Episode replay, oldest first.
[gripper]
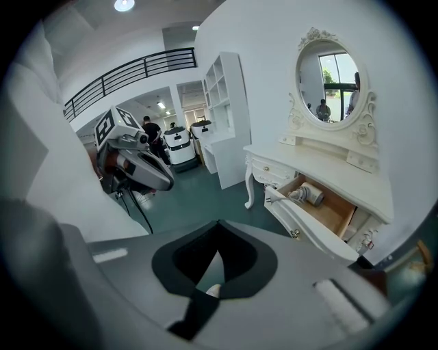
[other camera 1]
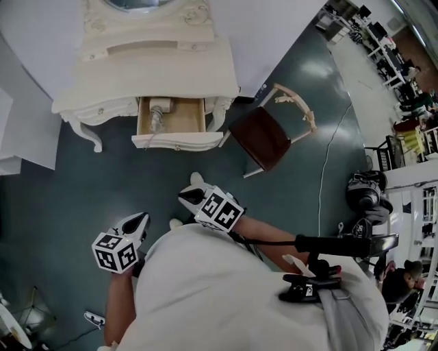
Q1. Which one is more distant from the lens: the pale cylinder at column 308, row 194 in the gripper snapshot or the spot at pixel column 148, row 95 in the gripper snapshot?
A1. the spot at pixel column 148, row 95 in the gripper snapshot

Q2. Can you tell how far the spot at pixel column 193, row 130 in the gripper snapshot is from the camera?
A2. approximately 8.3 feet

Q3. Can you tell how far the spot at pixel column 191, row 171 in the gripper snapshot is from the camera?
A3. approximately 8.1 feet

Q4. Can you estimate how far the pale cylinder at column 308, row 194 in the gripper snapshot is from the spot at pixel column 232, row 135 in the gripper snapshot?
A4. approximately 4.2 feet

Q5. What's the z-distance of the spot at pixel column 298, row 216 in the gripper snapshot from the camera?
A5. approximately 0.9 feet

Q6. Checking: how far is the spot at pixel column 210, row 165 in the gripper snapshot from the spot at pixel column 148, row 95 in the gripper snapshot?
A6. approximately 11.4 feet

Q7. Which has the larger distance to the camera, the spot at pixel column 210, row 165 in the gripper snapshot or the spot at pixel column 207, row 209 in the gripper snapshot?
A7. the spot at pixel column 210, row 165 in the gripper snapshot

